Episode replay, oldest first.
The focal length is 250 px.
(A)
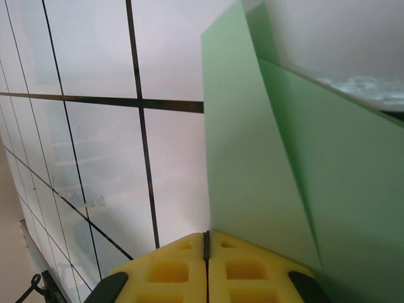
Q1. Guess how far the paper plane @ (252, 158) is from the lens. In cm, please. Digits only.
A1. 7.4

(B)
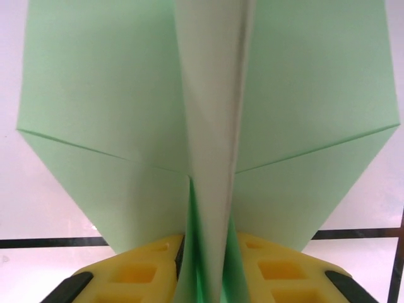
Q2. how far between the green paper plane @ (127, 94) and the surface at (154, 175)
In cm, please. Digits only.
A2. 2.8

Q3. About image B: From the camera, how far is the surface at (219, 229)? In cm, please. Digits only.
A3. 8.5

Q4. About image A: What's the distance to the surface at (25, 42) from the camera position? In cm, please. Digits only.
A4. 20.8

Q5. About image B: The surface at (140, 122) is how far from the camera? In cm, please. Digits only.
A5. 8.3

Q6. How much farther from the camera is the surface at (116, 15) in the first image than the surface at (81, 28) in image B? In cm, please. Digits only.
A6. 2.8

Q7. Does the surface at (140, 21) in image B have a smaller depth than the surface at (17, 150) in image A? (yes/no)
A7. yes

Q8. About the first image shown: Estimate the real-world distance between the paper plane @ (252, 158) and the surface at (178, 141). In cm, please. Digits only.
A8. 3.4

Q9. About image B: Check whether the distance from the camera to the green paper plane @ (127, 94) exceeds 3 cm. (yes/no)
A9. yes

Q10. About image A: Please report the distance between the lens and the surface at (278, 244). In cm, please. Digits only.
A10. 7.4

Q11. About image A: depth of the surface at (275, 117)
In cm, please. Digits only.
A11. 6.5

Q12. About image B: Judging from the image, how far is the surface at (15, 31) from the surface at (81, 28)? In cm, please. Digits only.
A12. 2.0

